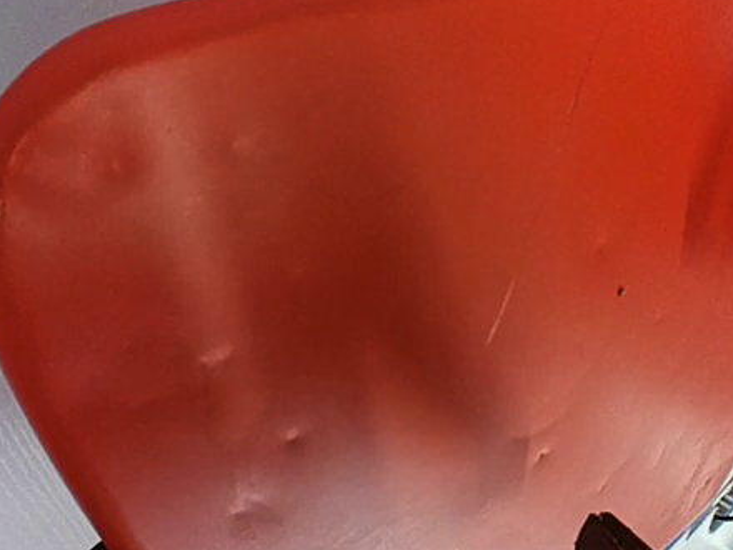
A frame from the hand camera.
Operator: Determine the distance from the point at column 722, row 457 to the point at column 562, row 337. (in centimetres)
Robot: 12.6 centimetres.
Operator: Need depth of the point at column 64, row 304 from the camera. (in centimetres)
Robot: 5.1 centimetres.
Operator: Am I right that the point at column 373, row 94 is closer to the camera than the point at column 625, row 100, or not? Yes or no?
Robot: Yes.
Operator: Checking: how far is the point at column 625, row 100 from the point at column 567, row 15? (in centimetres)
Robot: 1.9 centimetres.
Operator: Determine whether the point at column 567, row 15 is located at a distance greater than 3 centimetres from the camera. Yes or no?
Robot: Yes.
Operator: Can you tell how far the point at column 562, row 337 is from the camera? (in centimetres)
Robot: 9.0 centimetres.
